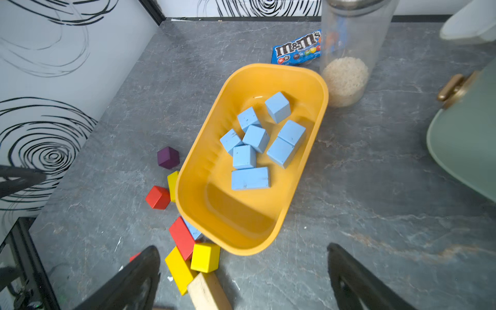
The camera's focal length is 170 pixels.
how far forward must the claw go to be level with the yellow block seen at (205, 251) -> About 10.0 centimetres.
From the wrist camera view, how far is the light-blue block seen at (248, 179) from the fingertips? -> About 17.7 centimetres.
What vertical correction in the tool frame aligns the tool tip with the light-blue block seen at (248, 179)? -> Down: 6.6 centimetres.
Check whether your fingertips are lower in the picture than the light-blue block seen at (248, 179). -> Yes.
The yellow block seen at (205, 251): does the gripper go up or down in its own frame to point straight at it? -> Down.
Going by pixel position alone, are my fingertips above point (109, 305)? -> Yes.
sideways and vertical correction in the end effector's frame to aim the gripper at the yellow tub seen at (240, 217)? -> Left: 0.5 centimetres / down: 11.7 centimetres.
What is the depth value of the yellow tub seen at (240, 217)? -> About 27.2 centimetres.
